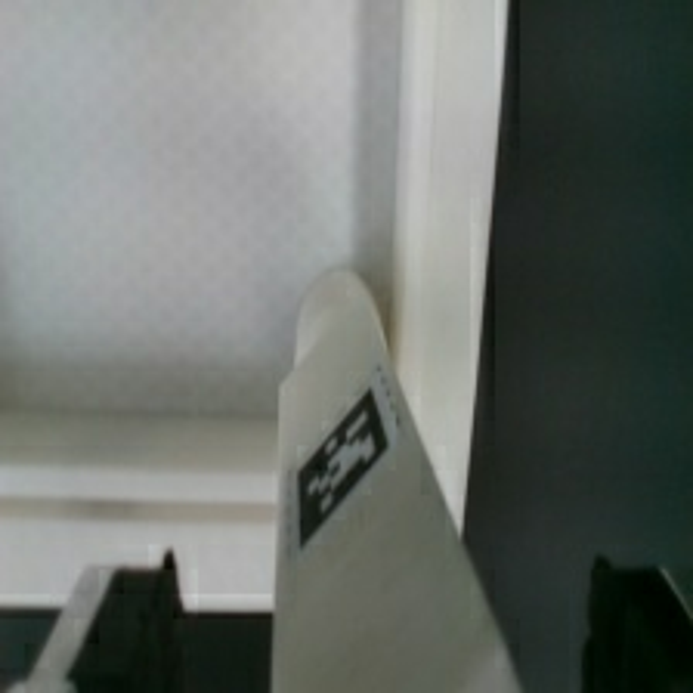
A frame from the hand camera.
Prompt: Say the depth of the spot at (x=199, y=502).
[1] 23.4 centimeters
[2] 33.3 centimeters
[3] 16.4 centimeters
Response: 3

Prompt: How far from the camera would you say the spot at (x=292, y=276) is?
[1] 35.3 centimeters
[2] 17.9 centimeters
[3] 25.1 centimeters
Response: 2

Prompt: Which is the far one, the spot at (x=60, y=589) or the spot at (x=323, y=536)?
[1] the spot at (x=323, y=536)
[2] the spot at (x=60, y=589)
Response: 2

Prompt: Estimate the distance from the camera to the spot at (x=338, y=72).
[1] 16.7 centimeters
[2] 9.1 centimeters
Response: 1

Prompt: Quick one: depth of the spot at (x=360, y=180)?
[1] 17.4 centimeters
[2] 25.9 centimeters
Response: 1

Prompt: If you stretched a string from the spot at (x=199, y=502) straight to the spot at (x=292, y=276), how long would it be?
[1] 2.9 centimeters
[2] 19.0 centimeters
[3] 10.2 centimeters
[4] 5.5 centimeters
Response: 4

Prompt: From where this photo was taken, how far away is the spot at (x=301, y=450)?
[1] 11.8 centimeters
[2] 23.6 centimeters
Response: 1

